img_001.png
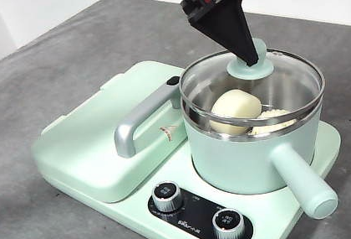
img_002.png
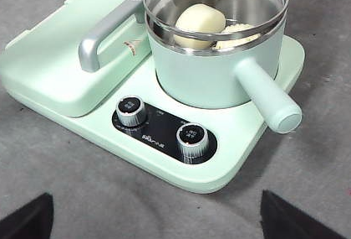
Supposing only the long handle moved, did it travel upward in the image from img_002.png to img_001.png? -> no
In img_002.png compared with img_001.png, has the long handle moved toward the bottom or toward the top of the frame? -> toward the top
